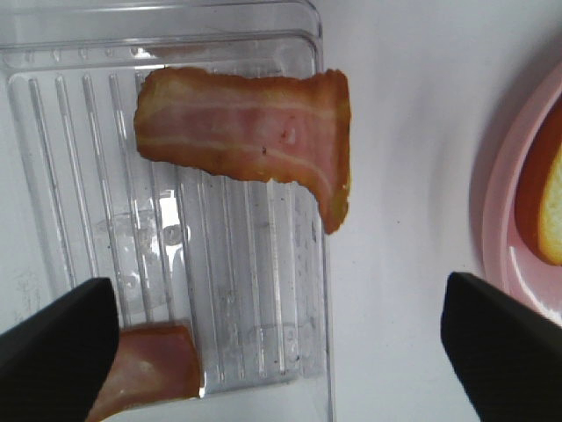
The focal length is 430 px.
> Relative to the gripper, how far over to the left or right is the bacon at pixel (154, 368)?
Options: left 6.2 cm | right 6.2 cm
left 6.2 cm
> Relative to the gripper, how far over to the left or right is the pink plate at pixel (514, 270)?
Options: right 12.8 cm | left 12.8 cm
right 12.8 cm
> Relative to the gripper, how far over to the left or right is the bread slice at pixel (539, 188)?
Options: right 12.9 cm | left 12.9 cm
right 12.9 cm
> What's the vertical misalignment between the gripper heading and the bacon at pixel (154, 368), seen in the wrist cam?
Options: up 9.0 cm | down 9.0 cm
down 9.0 cm
